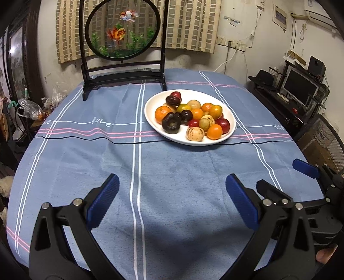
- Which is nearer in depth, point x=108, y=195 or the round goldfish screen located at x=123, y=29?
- point x=108, y=195
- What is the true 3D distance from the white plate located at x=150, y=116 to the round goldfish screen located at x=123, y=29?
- roughly 37.9 cm
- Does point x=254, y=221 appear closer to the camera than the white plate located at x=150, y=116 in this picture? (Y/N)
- Y
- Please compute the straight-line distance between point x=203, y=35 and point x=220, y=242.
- roughly 120.8 cm
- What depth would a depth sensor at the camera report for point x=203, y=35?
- roughly 81.7 cm
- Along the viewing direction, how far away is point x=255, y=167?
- roughly 26.3 cm
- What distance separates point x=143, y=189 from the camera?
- roughly 22.1 cm
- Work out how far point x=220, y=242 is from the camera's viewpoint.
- roughly 15.3 cm
